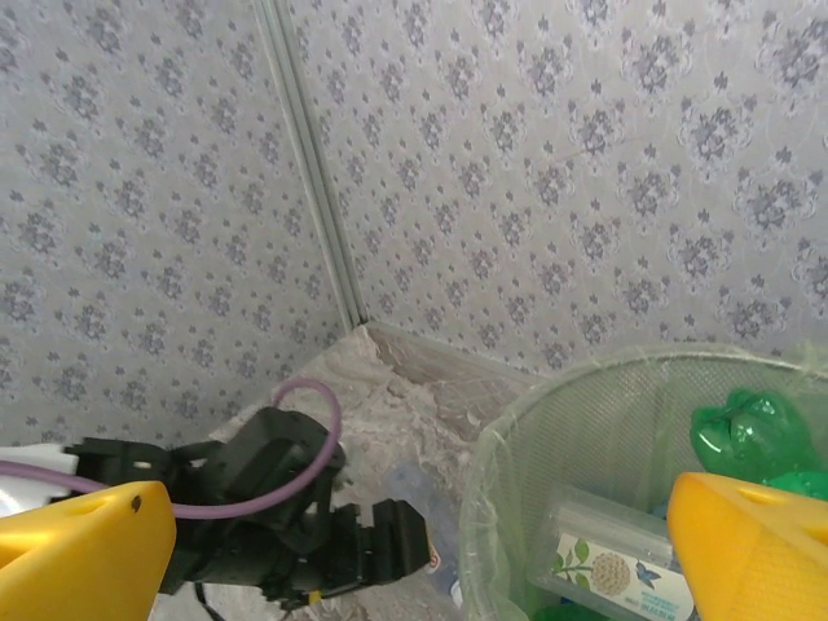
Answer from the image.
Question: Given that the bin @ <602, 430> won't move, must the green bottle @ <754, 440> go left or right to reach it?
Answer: left

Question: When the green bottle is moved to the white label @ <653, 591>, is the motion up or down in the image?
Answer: down

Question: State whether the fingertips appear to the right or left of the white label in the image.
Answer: left

